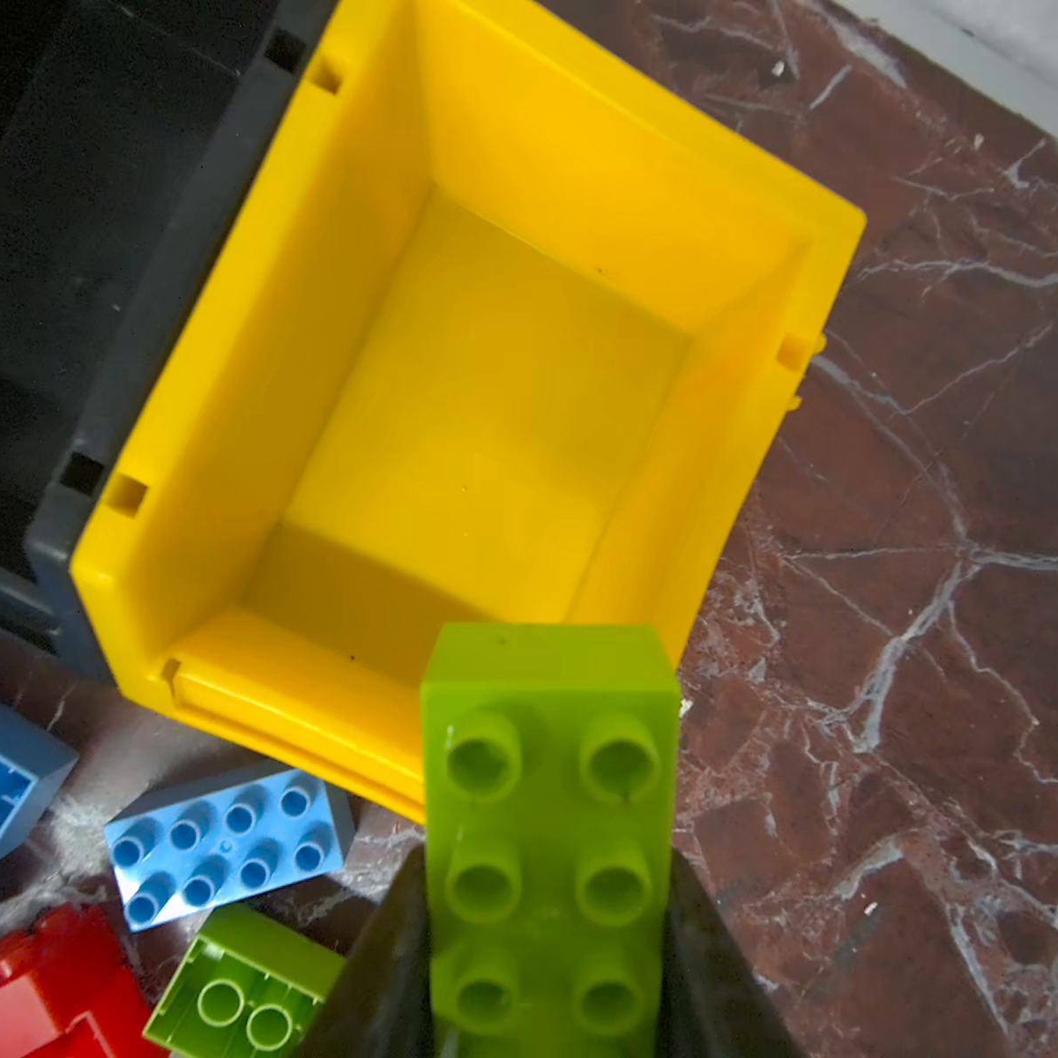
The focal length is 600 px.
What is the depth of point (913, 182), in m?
0.221
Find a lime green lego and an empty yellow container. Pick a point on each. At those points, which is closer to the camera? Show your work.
Lime green lego: pixel (553, 778), depth ~ 7.0 cm
Empty yellow container: pixel (227, 385), depth ~ 12.5 cm
Compare the depths: 7.0 < 12.5
Answer: lime green lego
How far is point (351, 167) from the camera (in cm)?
13.5
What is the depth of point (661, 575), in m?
0.137
